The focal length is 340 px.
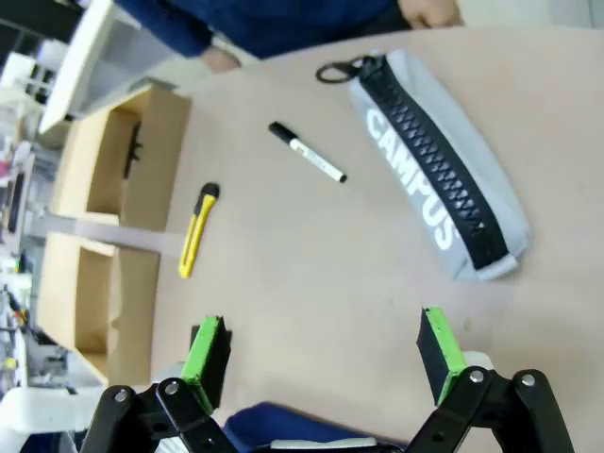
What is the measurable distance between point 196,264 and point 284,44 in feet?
1.208

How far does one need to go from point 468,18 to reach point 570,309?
1.382 meters

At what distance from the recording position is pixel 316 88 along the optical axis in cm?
41.2

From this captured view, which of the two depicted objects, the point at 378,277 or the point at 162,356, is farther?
the point at 162,356

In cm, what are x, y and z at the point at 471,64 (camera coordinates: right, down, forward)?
(17.6, -17.6, 29.9)

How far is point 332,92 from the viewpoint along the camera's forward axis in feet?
1.298

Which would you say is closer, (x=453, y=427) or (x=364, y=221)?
(x=453, y=427)

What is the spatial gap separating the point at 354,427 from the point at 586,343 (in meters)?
0.243

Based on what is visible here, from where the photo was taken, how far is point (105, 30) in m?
1.654

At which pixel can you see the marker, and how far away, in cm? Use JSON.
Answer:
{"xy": [308, 152], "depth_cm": 39.6}

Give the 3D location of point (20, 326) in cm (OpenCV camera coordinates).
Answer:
(-187.1, 61.6, 167.5)

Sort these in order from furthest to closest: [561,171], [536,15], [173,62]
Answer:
[173,62] → [536,15] → [561,171]

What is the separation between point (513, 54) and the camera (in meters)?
0.272

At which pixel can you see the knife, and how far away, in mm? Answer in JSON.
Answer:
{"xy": [197, 229], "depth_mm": 490}

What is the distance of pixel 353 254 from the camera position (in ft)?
1.156

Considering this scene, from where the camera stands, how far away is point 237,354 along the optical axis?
425 millimetres

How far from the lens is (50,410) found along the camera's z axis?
0.562 meters

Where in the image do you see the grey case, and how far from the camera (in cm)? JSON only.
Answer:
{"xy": [439, 170], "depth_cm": 22.6}

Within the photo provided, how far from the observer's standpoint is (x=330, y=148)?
38.8 centimetres

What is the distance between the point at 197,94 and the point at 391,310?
19.28 inches
